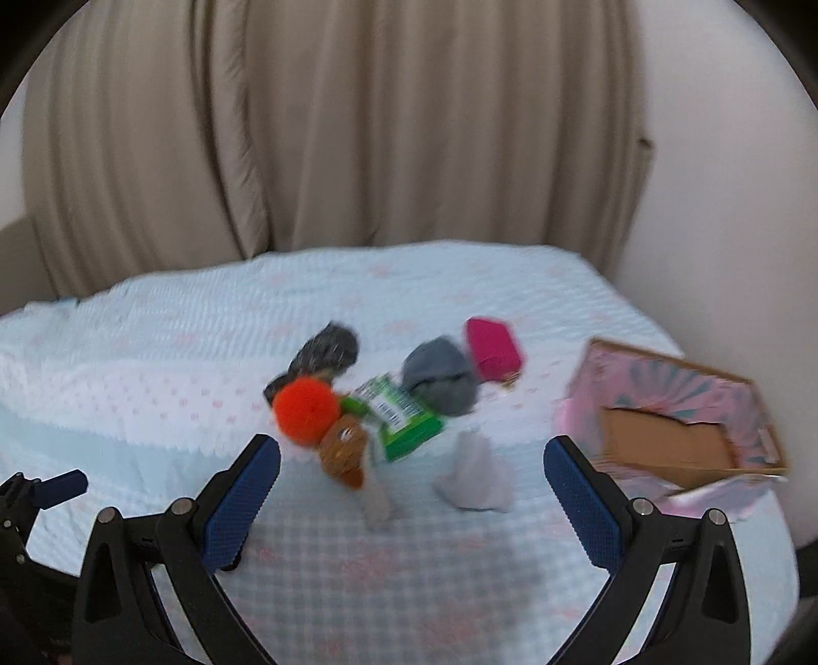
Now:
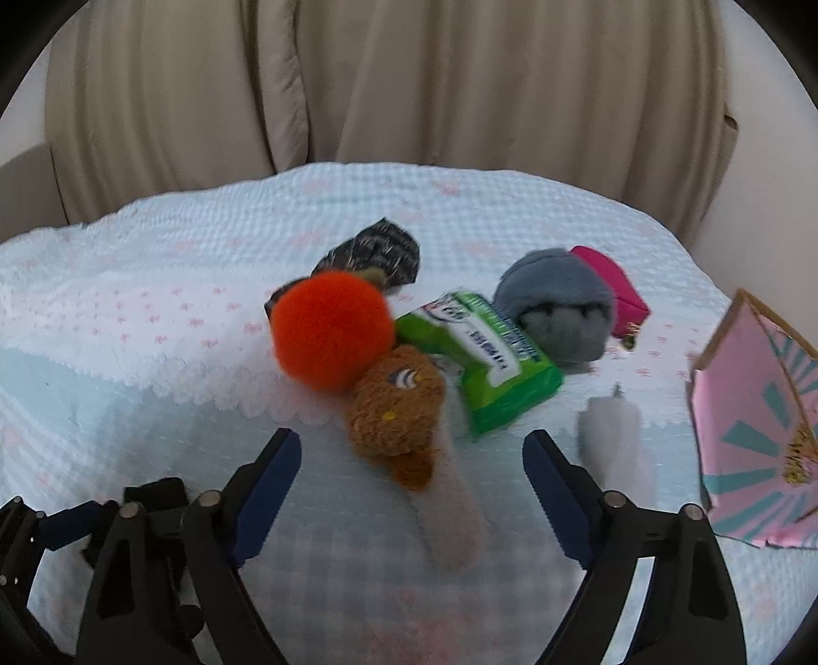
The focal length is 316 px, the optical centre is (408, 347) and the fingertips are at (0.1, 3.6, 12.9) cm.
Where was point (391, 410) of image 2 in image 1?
[339, 451]
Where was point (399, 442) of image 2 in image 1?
[343, 466]
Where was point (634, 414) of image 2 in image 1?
[484, 441]
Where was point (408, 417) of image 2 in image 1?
[347, 453]
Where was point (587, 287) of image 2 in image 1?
[455, 364]
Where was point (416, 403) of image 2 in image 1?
[350, 446]
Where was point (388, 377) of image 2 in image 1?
[338, 434]
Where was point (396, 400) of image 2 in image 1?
[341, 445]
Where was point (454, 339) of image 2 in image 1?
[371, 409]
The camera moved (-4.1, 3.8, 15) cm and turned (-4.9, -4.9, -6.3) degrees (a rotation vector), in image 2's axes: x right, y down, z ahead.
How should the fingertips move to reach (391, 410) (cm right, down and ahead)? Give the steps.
Match in image 1: (339, 451)
Lens distortion: too large to triangulate
Depth ≈ 13.8 cm
Right of the camera = (x - centre x) * depth / focal length = (391 - 408) * 13.8 / 316 = -0.7 cm
Down from the camera = (y - centre y) * depth / focal length = (410 - 347) * 13.8 / 316 = 2.8 cm
From the fingertips = (right, down, depth) - fingertips = (-0.7, 2.8, 13.8) - (0.1, 3.6, 12.9) = (-0.8, -0.8, 0.9) cm
Between the fingers? maybe
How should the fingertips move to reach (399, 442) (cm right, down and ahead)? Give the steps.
Match in image 1: (343, 466)
Lens distortion: too large to triangulate
Depth ≈ 13.3 cm
Right of the camera = (x - centre x) * depth / focal length = (399 - 408) * 13.3 / 316 = -0.4 cm
Down from the camera = (y - centre y) * depth / focal length = (442 - 347) * 13.3 / 316 = 4.0 cm
From the fingertips = (right, down, depth) - fingertips = (-0.4, 4.0, 13.3) - (0.1, 3.6, 12.9) = (-0.5, 0.4, 0.4) cm
Between the fingers? yes
